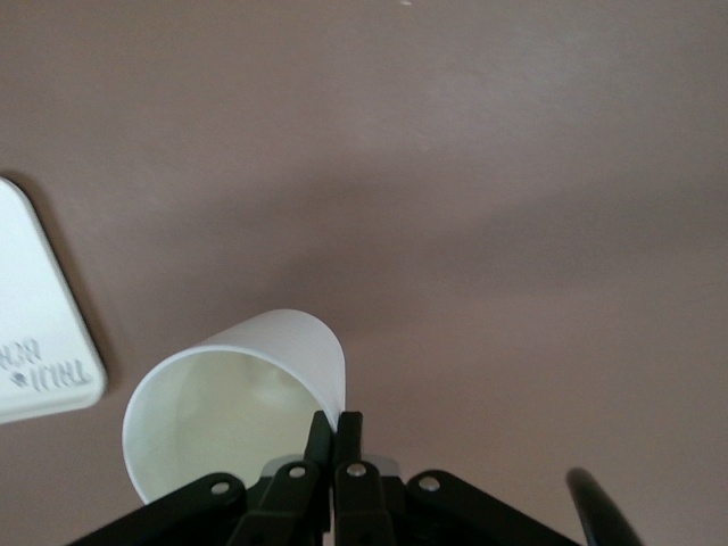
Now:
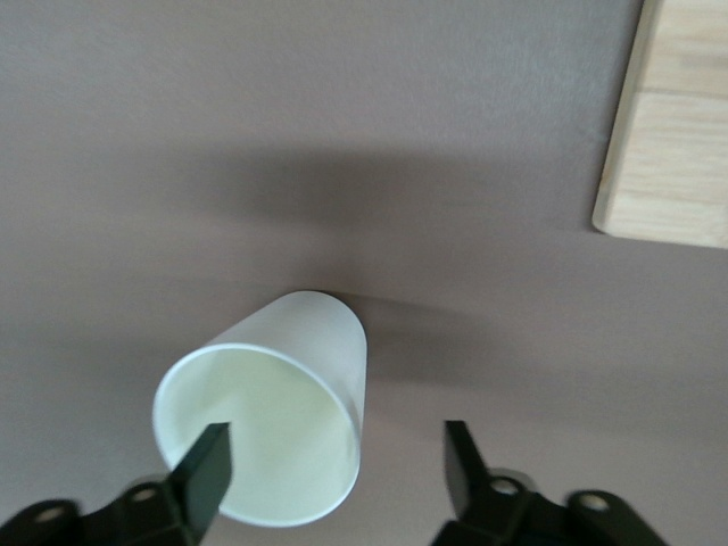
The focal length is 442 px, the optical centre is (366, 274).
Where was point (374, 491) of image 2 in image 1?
[690, 482]
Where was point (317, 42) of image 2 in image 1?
[604, 247]
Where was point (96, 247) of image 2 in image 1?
[481, 392]
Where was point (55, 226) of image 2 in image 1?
[453, 388]
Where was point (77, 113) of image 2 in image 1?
[464, 323]
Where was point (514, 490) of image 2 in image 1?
on the gripper
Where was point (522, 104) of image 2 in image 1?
out of view
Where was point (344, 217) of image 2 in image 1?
[636, 328]
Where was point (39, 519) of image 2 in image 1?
on the gripper
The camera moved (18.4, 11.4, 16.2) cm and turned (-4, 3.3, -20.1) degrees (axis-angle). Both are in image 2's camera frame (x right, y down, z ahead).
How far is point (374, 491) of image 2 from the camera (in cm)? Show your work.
Same point in image 1: (690, 482)
Lens distortion: small
Without the rotation = (690, 482) rotated by (4, -3.3, 20.1) degrees = (564, 526)
Shift in x = 564 − 374 = 190 px
Pixels from centre = 564 − 366 = 198 px
Depth = (focal length × move right − pixels from centre × move ahead) ÷ shift = (442 × 18.4 − 198 × 16.2) ÷ 190 = (8132.8 − 3207.6) ÷ 190 = 4925.2 ÷ 190 = 25.9 cm
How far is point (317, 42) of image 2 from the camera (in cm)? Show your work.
Same point in image 1: (604, 247)
Lens distortion: small
Without the rotation = (604, 247) rotated by (4, -3.3, 20.1) degrees = (573, 295)
Shift in x = 573 − 317 = 256 px
Pixels from centre = 573 − 366 = 207 px
Depth = (focal length × move right − pixels from centre × move ahead) ÷ shift = (442 × 18.4 − 207 × 16.2) ÷ 256 = (8132.8 − 3353.4) ÷ 256 = 4779.4 ÷ 256 = 18.7 cm
